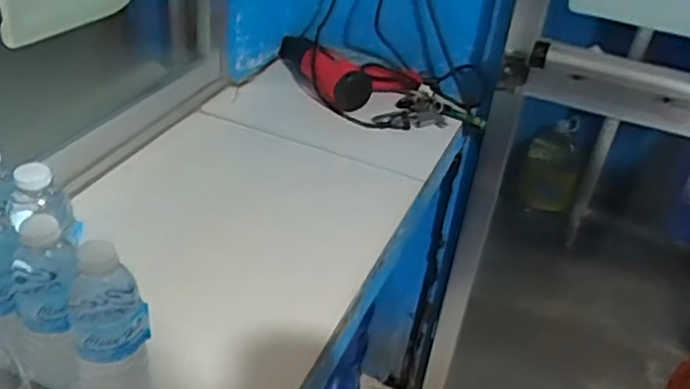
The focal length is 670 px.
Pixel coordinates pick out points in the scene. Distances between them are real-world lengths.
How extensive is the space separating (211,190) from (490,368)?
1.20m

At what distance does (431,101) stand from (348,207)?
0.26m

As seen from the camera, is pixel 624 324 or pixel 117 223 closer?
pixel 117 223

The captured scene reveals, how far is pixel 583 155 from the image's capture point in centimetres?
247.0

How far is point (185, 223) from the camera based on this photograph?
1.14m

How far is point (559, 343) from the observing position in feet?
6.72

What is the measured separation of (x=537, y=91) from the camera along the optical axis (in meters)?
1.12

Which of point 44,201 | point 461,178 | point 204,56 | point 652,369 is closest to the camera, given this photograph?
point 44,201

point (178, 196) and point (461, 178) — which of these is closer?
point (178, 196)

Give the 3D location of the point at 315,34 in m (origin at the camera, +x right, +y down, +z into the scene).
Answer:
(-0.056, -0.305, 1.273)

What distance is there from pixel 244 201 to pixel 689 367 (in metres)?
0.86

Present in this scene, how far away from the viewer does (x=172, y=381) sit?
0.66 m

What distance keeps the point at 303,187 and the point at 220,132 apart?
0.16m

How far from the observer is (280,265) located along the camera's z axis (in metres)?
1.16

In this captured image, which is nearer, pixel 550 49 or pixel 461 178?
pixel 550 49

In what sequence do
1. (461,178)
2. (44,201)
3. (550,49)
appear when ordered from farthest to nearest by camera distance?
(461,178) → (550,49) → (44,201)

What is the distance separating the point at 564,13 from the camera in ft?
3.49

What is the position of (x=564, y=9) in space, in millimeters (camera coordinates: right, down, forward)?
(348, -293, 1059)

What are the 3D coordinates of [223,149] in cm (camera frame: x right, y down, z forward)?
(-20.1, -7.5, 110.3)

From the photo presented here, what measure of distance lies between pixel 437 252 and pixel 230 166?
1.780ft

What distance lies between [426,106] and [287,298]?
42.0 centimetres

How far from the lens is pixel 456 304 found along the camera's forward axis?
156.7 centimetres

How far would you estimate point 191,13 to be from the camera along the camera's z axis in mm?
1178
